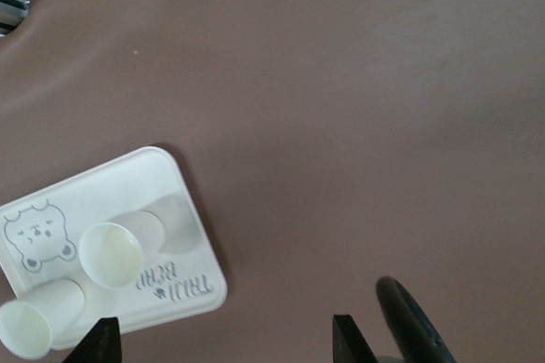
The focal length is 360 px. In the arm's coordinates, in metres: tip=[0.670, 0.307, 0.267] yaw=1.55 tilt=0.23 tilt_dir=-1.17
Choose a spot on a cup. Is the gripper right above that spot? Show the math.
Cup: pixel (31, 320)
Where the gripper would land: (286, 193)
Gap right in the picture ≈ -0.292 m
Gap up in the picture ≈ -0.146 m
Picture right, in the arm's axes = (cos(yaw), sin(yaw)) = (cos(1.55), sin(1.55)) = (0.021, 1.000)
Picture up, in the arm's axes = (-sin(yaw), cos(yaw)) = (-1.000, 0.021)
Move = gap right × picture right + gap up × picture up = -0.292 × (0.021, 1.000) + (-0.146) × (-1.000, 0.021) = (0.140, -0.295) m
New position = tip + move = (0.670, 0.307) + (0.140, -0.295) = (0.810, 0.012) m
Distance to move = √(0.140² + (-0.295)²) = 0.327 m
Lined up (within 0.02 m)? 0.327 ≥ 0.02, so no
